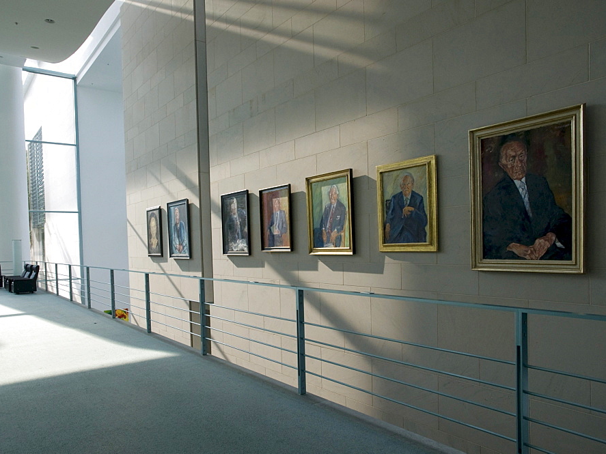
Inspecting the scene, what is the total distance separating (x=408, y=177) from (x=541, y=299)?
1.76 meters

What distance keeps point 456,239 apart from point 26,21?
10.4m

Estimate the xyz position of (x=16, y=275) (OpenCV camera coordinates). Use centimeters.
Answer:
(-1010, 171, 1678)

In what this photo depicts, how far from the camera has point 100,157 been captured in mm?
20752

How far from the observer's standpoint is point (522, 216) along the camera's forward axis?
4.13m

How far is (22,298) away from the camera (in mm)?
13095

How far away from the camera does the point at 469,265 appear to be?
182 inches

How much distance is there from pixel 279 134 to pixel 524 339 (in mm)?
4920

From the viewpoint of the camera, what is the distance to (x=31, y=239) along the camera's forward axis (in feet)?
63.5

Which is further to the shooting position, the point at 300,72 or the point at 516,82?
the point at 300,72

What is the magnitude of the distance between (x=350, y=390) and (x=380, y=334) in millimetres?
1009

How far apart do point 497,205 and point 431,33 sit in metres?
1.86

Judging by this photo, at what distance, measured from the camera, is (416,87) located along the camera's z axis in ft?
16.5

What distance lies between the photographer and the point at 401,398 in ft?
17.5

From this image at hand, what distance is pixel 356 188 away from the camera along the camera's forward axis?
229 inches

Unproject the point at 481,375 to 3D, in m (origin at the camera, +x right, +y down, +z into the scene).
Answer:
(1.69, 1.41, 4.62)

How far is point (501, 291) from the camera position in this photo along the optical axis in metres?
4.34

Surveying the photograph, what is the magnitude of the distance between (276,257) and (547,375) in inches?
160

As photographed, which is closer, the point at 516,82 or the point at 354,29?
the point at 516,82

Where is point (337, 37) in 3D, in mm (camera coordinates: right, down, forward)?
(419, -2340, 5969)

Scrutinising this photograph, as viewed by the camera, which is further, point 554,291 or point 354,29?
point 354,29

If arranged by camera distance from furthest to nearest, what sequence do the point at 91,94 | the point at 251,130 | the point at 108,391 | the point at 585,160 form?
the point at 91,94
the point at 251,130
the point at 108,391
the point at 585,160

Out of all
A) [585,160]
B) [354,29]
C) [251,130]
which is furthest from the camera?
[251,130]
